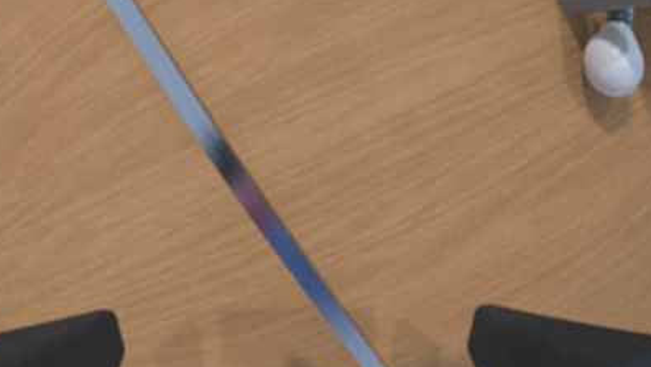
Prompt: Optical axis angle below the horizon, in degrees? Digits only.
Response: 74

